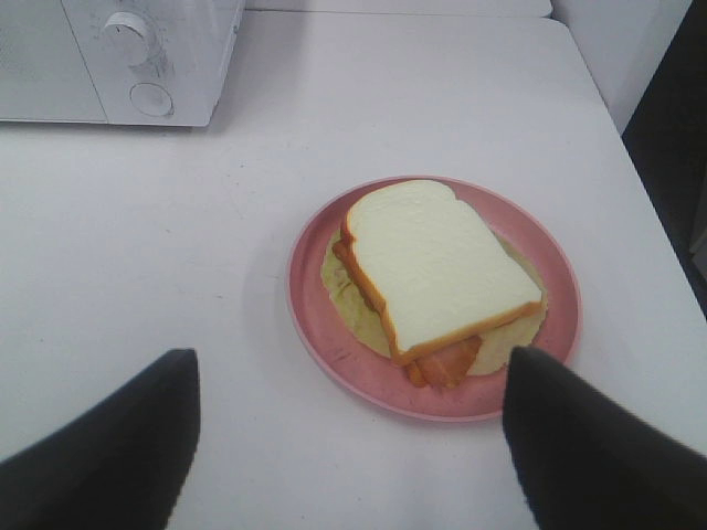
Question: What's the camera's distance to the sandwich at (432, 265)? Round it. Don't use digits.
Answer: Thirty-seven centimetres.

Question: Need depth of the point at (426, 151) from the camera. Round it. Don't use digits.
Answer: Fifty-three centimetres.

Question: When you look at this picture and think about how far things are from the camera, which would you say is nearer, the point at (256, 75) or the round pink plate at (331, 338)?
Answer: The round pink plate at (331, 338).

